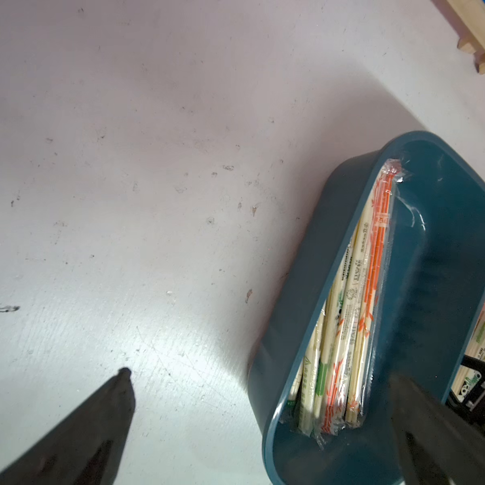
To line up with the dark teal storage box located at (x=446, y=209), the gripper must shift right.
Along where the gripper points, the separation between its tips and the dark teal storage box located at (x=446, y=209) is 0.176m.
